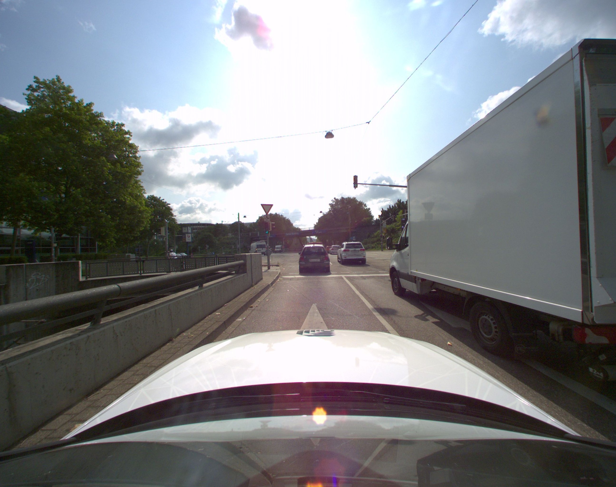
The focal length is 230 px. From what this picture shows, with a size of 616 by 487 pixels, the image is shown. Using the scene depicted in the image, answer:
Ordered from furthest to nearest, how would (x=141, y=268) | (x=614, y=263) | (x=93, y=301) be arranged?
(x=141, y=268) → (x=93, y=301) → (x=614, y=263)

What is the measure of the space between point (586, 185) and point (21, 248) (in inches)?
2266

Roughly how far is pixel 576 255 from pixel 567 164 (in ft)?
2.93

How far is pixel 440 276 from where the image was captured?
13.2ft

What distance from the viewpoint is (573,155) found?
2321 millimetres

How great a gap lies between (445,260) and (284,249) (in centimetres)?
7152

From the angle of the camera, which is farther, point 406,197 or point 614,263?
point 406,197

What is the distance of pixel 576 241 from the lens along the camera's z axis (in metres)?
2.30

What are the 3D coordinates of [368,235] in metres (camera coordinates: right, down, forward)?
(14.20, -1.70, 58.11)

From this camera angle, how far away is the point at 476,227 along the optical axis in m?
3.13

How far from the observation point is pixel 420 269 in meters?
4.80

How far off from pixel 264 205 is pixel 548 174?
1541 centimetres

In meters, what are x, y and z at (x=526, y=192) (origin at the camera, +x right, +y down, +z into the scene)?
(2.22, -0.51, 2.39)

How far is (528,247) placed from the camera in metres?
2.37

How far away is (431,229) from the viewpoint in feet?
14.2

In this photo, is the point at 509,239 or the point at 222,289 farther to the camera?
the point at 222,289

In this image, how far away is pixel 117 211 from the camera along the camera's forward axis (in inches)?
910

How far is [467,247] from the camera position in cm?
330

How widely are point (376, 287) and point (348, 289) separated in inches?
42.1

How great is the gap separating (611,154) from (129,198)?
3129cm

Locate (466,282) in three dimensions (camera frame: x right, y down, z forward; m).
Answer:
(2.22, 0.57, 3.32)

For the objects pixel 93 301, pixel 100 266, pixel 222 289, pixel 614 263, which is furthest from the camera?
pixel 100 266
